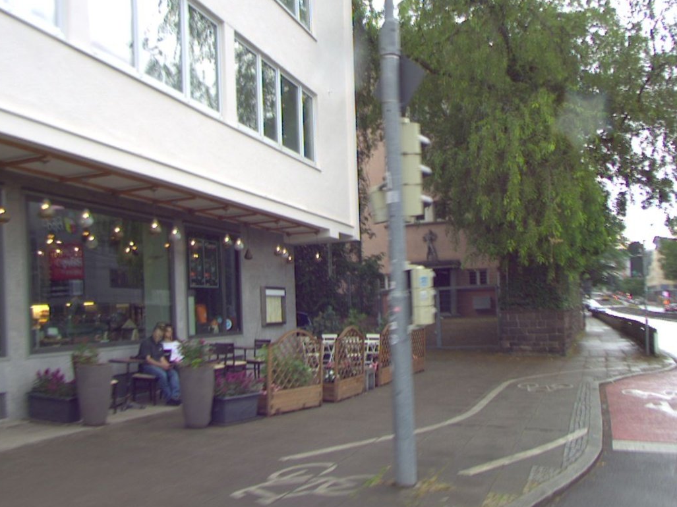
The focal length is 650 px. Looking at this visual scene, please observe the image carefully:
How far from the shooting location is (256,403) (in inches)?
350

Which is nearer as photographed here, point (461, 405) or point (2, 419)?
point (2, 419)

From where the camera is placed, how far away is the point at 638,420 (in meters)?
8.83

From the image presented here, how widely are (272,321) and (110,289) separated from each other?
412cm

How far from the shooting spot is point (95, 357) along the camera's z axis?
983 cm

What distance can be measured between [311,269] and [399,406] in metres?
13.8

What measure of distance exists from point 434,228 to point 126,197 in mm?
32090

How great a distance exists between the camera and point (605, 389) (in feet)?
39.9

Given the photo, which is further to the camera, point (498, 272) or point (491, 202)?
point (498, 272)

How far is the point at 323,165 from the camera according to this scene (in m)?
16.2

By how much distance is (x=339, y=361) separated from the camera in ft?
34.8

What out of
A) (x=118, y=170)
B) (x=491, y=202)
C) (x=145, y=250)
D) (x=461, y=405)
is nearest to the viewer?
(x=118, y=170)

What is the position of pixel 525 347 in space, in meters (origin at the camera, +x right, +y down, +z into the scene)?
(5.67, 2.80, 20.06)

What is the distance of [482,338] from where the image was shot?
2446 centimetres

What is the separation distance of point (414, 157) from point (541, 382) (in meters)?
8.16

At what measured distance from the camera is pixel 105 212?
32.9ft

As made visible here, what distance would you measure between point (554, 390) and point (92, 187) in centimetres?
831

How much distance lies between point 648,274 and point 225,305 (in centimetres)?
1256

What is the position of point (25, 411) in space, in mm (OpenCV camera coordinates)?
(-4195, 2035, 8468)

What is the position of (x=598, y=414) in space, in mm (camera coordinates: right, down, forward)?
(3525, 2118, 8940)

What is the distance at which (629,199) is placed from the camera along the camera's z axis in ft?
68.6

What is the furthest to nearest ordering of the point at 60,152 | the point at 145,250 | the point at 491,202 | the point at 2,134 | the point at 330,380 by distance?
the point at 491,202 > the point at 145,250 > the point at 330,380 > the point at 60,152 > the point at 2,134

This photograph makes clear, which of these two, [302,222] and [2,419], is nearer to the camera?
[2,419]
